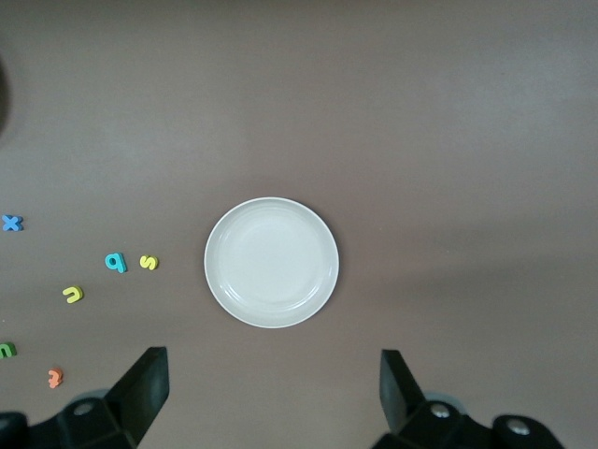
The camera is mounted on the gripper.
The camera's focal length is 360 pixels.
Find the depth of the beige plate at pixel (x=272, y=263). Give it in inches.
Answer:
21.8 in.
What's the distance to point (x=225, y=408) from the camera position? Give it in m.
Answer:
0.599 m.
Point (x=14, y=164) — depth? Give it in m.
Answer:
0.545 m.
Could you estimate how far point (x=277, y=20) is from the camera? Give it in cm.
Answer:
50.4 cm.
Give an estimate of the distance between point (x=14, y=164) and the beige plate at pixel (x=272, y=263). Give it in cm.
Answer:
42.1 cm.
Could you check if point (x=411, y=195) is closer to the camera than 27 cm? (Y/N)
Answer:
N.
